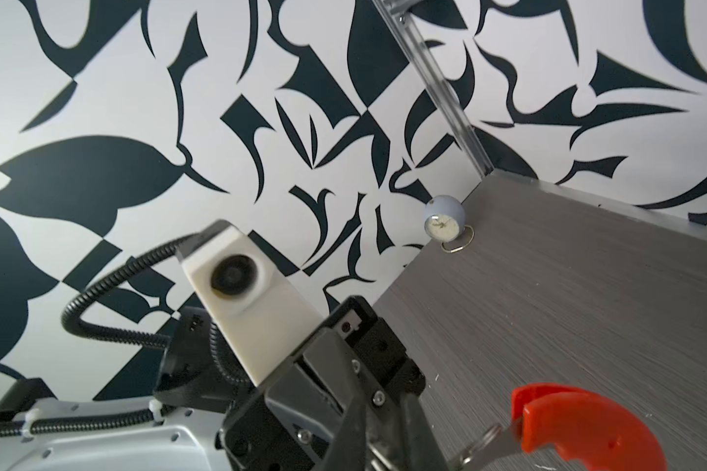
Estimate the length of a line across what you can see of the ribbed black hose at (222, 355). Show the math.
Actual span ≈ 3.9 cm
Opposite edges: (209, 334), (240, 385)
Apparent span = √((240 - 209)² + (385 - 334)²) = 60 px
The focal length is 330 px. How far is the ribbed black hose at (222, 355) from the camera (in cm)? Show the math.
Distance = focal length × actual span / apparent span = 330 × 3.9 / 60 = 21.4 cm
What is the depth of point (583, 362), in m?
0.42
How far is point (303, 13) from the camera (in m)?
0.59
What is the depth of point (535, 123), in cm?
58.0
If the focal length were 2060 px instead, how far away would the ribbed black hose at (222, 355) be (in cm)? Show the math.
Distance = focal length × actual span / apparent span = 2060 × 3.9 / 60 = 133.9 cm
